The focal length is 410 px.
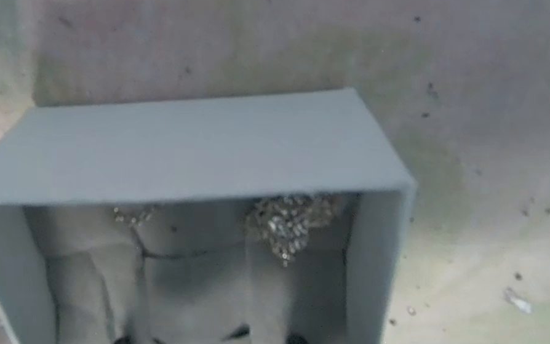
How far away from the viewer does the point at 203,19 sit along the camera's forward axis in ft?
0.268

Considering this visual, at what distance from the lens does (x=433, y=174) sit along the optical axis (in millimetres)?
108

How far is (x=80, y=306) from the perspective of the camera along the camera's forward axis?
98mm

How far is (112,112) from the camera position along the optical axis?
0.085 m

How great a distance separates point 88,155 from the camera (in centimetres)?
7.4

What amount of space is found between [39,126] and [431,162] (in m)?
0.089

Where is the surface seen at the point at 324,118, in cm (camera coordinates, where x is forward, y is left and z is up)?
(8.6, -0.9, 1.0)

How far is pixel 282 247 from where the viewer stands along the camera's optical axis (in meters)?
0.099

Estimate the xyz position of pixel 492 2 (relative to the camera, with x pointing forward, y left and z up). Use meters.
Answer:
(0.088, -0.042, 0.032)

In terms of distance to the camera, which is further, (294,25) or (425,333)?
(425,333)

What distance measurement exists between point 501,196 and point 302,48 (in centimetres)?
6.1

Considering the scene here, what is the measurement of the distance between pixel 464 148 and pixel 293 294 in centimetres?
5.1

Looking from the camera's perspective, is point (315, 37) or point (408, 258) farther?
point (408, 258)

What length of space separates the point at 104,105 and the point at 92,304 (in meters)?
0.045

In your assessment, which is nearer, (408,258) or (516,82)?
(516,82)

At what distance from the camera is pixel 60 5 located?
0.248 feet

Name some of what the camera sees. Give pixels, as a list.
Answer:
- necklace [290, 223]

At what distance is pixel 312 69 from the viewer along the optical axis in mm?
91
